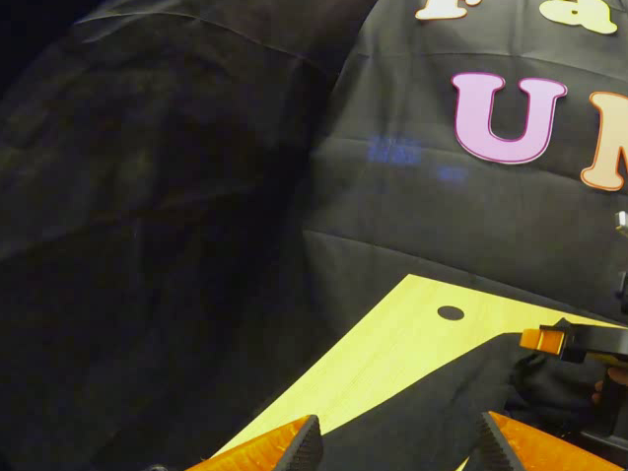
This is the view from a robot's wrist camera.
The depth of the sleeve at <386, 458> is 0.219 meters.
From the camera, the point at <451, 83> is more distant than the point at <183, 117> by 0.246 meters.
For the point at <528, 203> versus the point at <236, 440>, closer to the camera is the point at <236, 440>.
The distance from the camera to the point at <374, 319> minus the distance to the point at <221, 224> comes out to -0.159 meters.
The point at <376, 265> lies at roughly 0.908 meters from the camera.
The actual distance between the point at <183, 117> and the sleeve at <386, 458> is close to 0.631 meters.
